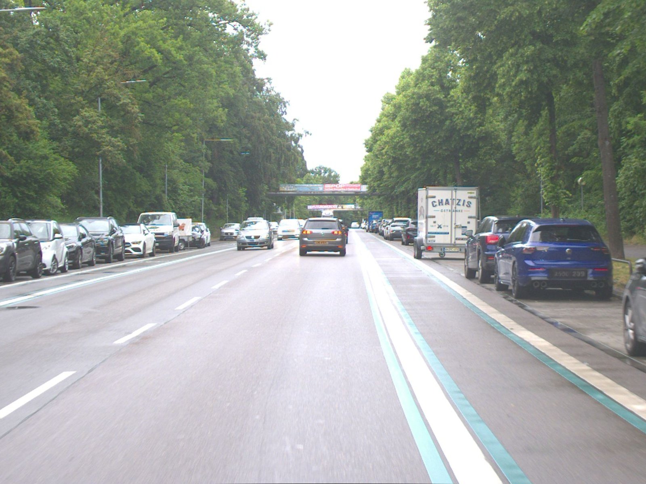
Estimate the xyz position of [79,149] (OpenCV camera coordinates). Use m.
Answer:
(-10.81, -4.10, 61.47)

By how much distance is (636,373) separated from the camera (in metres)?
12.9

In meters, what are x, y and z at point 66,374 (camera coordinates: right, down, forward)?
(-2.36, 1.21, 12.76)

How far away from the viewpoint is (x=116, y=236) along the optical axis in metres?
49.1

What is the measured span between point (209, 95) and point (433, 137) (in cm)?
1360

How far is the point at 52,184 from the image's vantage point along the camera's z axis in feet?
167

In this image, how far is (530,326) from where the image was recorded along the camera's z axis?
60.7 ft

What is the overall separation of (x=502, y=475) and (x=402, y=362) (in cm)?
591

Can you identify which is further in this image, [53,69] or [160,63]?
[160,63]

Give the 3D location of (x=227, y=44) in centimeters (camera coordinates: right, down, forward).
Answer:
(-515, -1060, 7459)

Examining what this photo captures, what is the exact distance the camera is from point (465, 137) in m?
78.6

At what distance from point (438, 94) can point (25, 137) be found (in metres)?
37.8

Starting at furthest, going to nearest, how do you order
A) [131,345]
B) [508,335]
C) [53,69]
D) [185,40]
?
[185,40] → [53,69] → [508,335] → [131,345]

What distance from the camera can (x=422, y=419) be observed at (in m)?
10.3

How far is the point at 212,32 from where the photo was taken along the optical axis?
7434 centimetres

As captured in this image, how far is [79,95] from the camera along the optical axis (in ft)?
208

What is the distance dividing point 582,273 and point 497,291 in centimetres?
224

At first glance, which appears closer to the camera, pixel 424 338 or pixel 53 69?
pixel 424 338

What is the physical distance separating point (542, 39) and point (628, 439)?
3408cm

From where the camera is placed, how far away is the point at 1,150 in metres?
44.1

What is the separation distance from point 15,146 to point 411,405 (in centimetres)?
3657

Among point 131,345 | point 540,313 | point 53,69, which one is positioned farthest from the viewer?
point 53,69

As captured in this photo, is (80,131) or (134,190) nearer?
(80,131)
